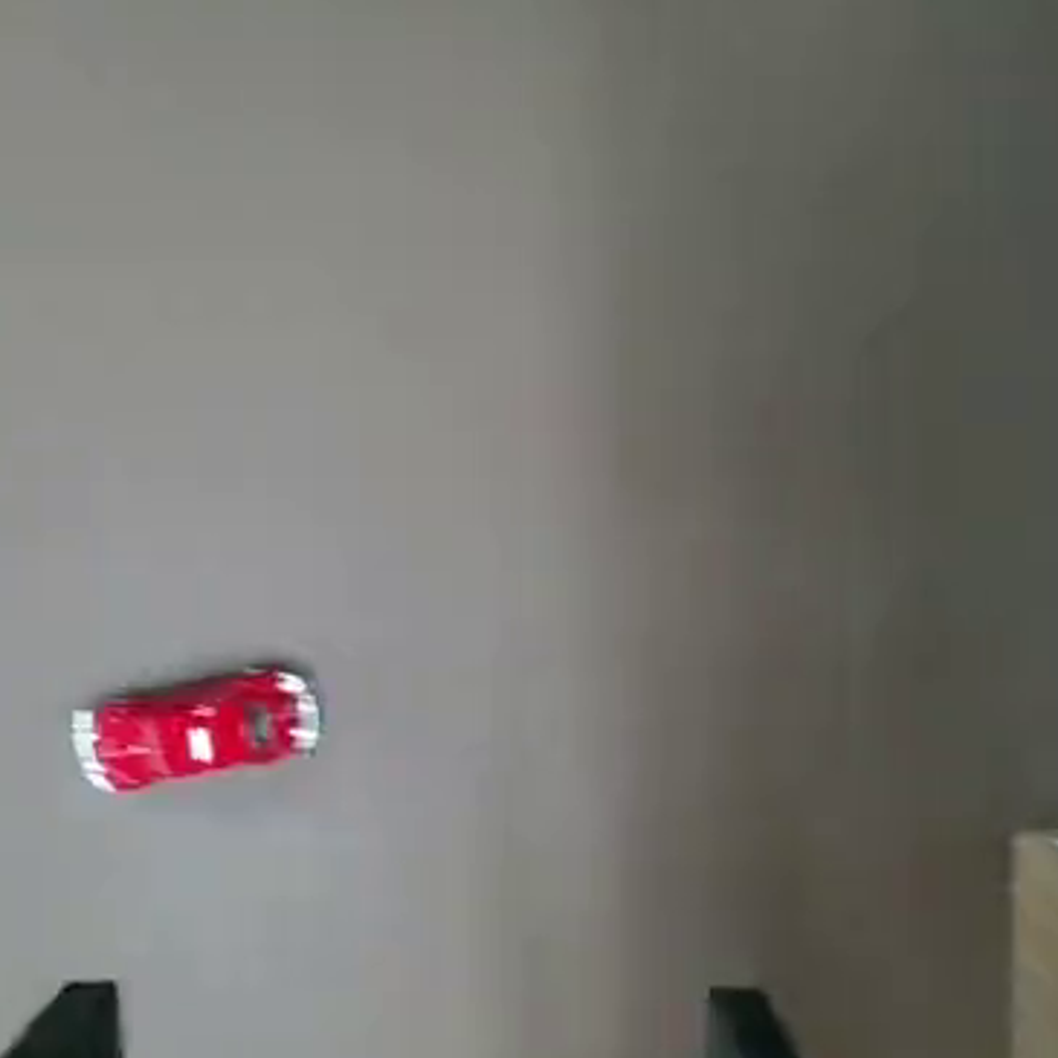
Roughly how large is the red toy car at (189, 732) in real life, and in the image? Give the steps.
Real size ≈ 12.2 cm
Opposite edges: (79, 758), (316, 703)
Size in pixels = sqrt((316 - 79)^2 + (758 - 703)^2) = 243 px
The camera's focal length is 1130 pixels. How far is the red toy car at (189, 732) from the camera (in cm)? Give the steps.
Distance = focal length * real size / size in pixels = 1130 * 12.2 / 243 = 56.7 cm
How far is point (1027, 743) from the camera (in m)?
0.572
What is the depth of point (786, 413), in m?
0.544
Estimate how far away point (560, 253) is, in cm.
53.2
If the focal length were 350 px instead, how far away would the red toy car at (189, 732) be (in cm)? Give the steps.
Distance = focal length * real size / size in pixels = 350 * 12.2 / 243 = 17.6 cm
